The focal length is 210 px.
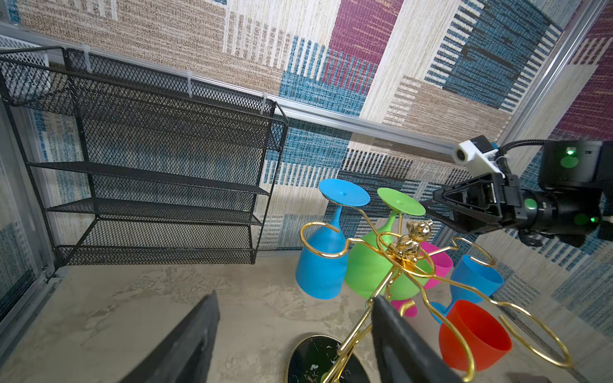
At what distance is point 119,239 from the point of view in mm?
458

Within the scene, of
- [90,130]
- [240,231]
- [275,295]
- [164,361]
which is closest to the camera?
[164,361]

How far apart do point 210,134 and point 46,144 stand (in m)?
0.290

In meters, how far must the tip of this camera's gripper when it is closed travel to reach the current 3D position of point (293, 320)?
0.429

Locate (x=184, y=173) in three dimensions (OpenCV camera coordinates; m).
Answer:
(-0.250, -0.025, 0.488)

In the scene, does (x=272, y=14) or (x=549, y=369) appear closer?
(x=272, y=14)

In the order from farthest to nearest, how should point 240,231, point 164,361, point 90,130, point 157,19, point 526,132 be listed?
point 526,132, point 240,231, point 90,130, point 157,19, point 164,361

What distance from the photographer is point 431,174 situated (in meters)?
0.718

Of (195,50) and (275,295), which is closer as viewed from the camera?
(195,50)

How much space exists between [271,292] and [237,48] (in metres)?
0.490

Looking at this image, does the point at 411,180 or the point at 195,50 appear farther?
the point at 411,180

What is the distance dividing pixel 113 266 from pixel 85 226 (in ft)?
0.328

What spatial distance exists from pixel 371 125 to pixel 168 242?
53.6 centimetres

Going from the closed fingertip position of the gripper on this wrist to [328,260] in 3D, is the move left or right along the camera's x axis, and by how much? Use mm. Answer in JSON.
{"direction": "right", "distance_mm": 52}

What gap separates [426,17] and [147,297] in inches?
31.45

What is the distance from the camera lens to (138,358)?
34.2 cm

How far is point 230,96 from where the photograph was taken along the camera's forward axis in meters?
0.398

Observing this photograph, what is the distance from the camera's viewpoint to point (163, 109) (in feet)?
1.235

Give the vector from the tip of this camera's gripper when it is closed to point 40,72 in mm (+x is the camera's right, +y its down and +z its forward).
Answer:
(-291, -171, 151)

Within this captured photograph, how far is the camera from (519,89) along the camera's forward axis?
0.644 metres

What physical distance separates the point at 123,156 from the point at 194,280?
286 mm

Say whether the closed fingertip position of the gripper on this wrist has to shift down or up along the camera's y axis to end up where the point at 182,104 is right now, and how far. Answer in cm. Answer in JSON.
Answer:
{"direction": "up", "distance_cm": 18.4}

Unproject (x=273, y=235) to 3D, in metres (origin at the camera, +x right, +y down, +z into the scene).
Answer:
(-0.062, 0.137, 0.633)

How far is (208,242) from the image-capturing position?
1.710ft

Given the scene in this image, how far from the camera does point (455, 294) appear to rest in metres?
0.525

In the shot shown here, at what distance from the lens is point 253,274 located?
0.539 meters

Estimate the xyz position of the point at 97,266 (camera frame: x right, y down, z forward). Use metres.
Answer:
(-0.418, 0.162, 0.456)
